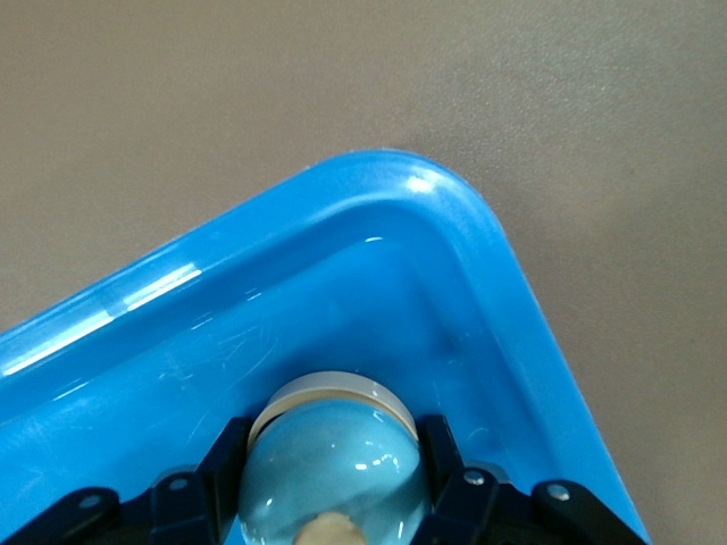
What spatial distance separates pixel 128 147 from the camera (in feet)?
0.495

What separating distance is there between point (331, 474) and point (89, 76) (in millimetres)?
152

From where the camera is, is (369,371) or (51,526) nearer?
(51,526)

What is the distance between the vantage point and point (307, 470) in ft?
0.382

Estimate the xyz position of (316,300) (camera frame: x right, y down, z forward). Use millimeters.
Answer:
(-17, 9, 148)

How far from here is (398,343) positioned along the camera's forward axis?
14.8 cm

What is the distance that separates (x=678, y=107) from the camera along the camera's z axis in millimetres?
141

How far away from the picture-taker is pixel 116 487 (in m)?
0.158

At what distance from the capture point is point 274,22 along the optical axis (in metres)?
0.144

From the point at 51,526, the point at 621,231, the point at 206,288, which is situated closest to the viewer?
the point at 51,526

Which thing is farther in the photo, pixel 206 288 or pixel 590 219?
pixel 590 219

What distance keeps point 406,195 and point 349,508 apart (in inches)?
3.24

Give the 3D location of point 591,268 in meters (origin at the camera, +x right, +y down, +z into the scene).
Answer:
(0.076, -0.002, 0.148)

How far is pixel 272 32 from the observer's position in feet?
0.475

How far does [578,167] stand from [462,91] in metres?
0.046

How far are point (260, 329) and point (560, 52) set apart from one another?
0.441 ft

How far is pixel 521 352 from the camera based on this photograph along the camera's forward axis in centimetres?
12.0

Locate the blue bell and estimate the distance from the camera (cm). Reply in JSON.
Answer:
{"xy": [334, 471], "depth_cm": 11.6}
